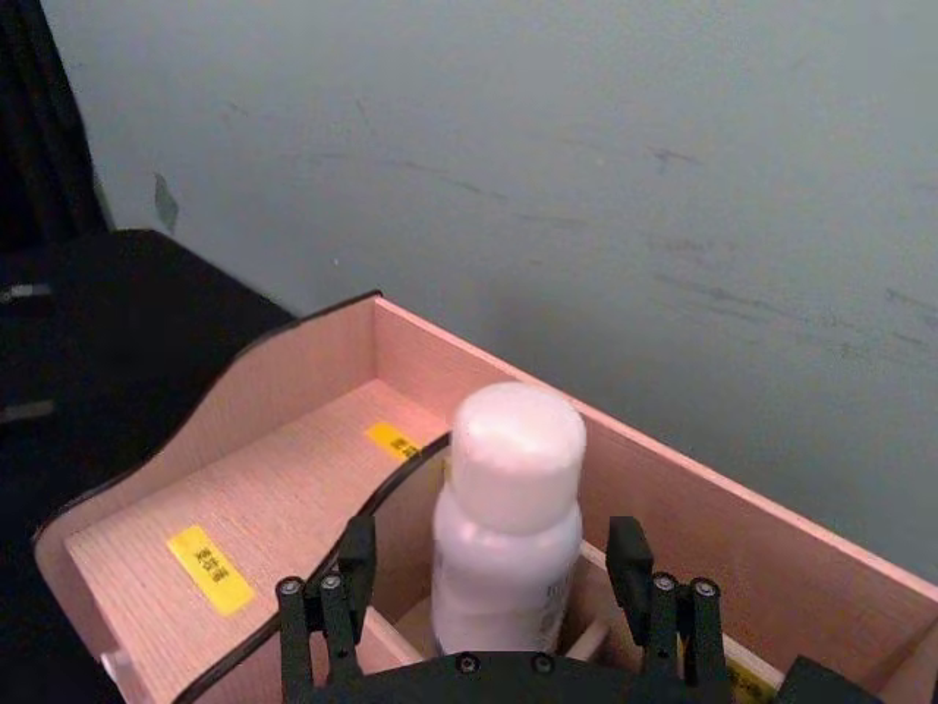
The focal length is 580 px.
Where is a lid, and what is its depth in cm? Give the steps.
Location: (519, 433)
Endpoints: (503, 530), (527, 385)
Size in pixels = sqrt((527 - 503)^2 + (530 - 385)^2) = 147 px
Physical size ≈ 3.9 cm
Distance from the camera = focal length * physical size / size in pixels = 580 * 3.9 / 147 = 15.4 cm
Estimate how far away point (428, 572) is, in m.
0.259
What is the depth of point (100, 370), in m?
0.489
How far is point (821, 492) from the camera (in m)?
0.287
